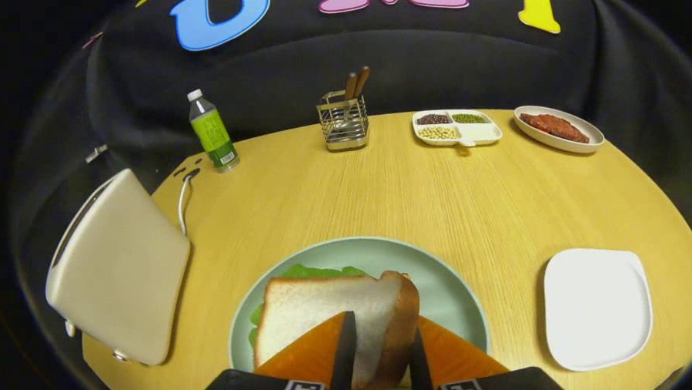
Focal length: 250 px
- Work out which of the pale green plate at (x=450, y=295) and the green bottle at (x=213, y=132) is closer to the camera.
- The nearer one is the pale green plate.
- Estimate, in the real 3D scene, the distance from the round wooden table at (x=423, y=187) to the pale green plate at (x=450, y=295). Answer in cm. A rough figure will do.
- Somewhere around 18 cm.
- Range to the point at (x=434, y=250) in cm? A rough figure will do.
- Around 24 cm.
- Tell me the distance from the viewpoint to the round wooden table at (x=423, y=187). Answer in cm. A rough figure will do.
- 33 cm, roughly.
